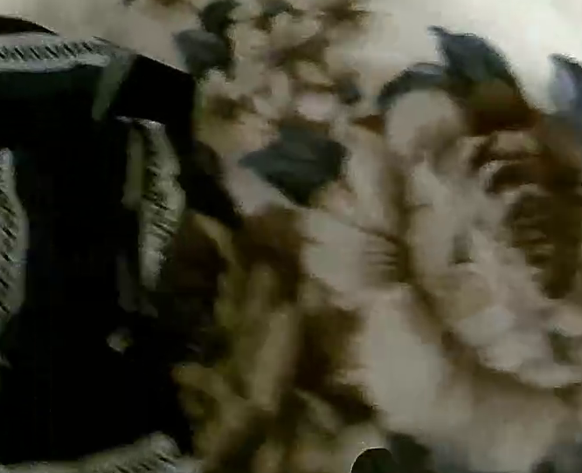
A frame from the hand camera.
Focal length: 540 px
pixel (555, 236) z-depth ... 273mm
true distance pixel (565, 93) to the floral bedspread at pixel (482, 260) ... 116mm
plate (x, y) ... no plate in view
